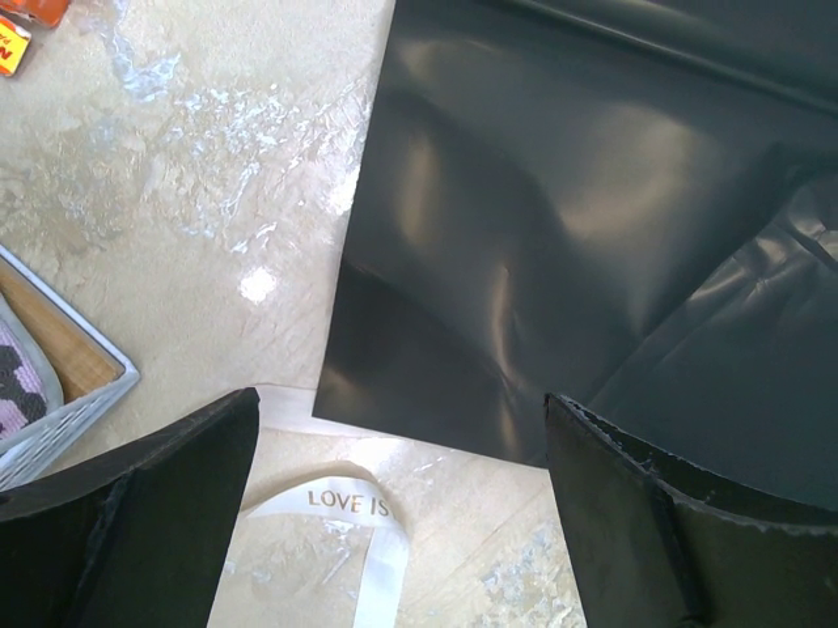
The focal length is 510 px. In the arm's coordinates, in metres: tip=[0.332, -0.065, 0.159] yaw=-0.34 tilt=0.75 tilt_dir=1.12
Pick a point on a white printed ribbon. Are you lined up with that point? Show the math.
White printed ribbon: pixel (350, 500)
Where the gripper would land if lowered straight down: (383, 337)
Gap right in the image ≈ -0.020 m
Gap up in the image ≈ -0.092 m
Image right, in the arm's axes = (cos(yaw), sin(yaw)) = (cos(-0.34), sin(-0.34)) = (0.943, -0.333)
Image up, in the arm's axes = (-sin(yaw), cos(yaw)) = (0.333, 0.943)
Move = gap right × image right + gap up × image up = -0.020 × (0.943, -0.333) + (-0.092) × (0.333, 0.943) = (-0.049, -0.080) m
New position = tip + move = (0.332, -0.065) + (-0.049, -0.080) = (0.283, -0.145) m
Length of the move = √((-0.049)² + (-0.080)²) = 0.094 m
Lined up (within 0.02 m)? 0.094 ≥ 0.02, so no
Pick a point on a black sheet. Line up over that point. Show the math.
Black sheet: pixel (595, 212)
Where the gripper would land if lowered straight down: (383, 337)
Gap right in the image ≈ 0.125 m
Gap up in the image ≈ 0.074 m
Image right, in the arm's axes = (cos(yaw), sin(yaw)) = (cos(-0.34), sin(-0.34)) = (0.943, -0.333)
Image up, in the arm's axes = (-sin(yaw), cos(yaw)) = (0.333, 0.943)
Move = gap right × image right + gap up × image up = 0.125 × (0.943, -0.333) + 0.074 × (0.333, 0.943) = (0.143, 0.028) m
New position = tip + move = (0.332, -0.065) + (0.143, 0.028) = (0.475, -0.037) m
Length of the move = √(0.143² + 0.028²) = 0.146 m
Lined up already (within 0.02 m)? 0.146 ≥ 0.02, so no
